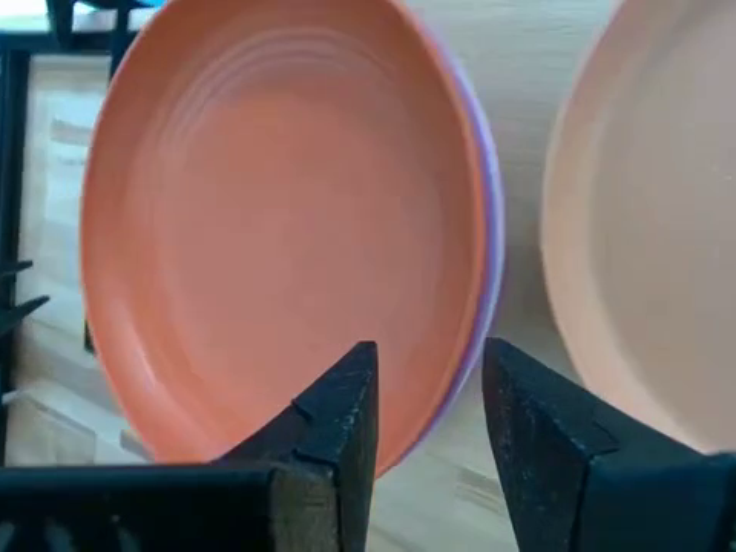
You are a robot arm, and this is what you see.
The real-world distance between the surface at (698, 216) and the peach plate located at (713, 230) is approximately 0.6 cm.
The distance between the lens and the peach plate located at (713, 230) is 14.1 cm.
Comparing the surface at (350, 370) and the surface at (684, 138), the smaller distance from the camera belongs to the surface at (350, 370).
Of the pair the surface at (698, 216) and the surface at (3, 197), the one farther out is the surface at (3, 197).
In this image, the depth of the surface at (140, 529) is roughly 3.6 cm.
